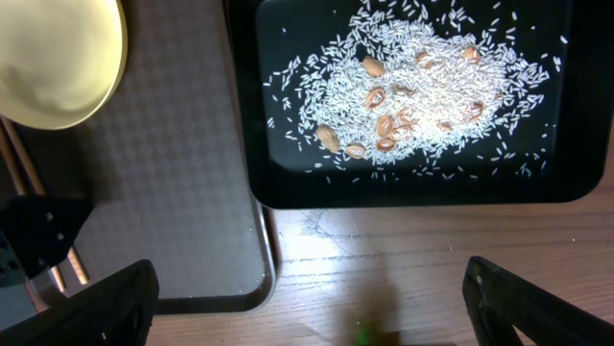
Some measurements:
For a straight-on approach to the black tray at (578,90), what lateral and vertical repositioning does the gripper need first? Use a full sentence. You point straight at the black tray at (578,90) after moving 21.4 cm right and 2.8 cm up.
What forward advance puts the fingertips level with the black tray at (578,90)? Use a full sentence. Along where the gripper points, the separation between its tips and the black tray at (578,90) is 17.5 cm.
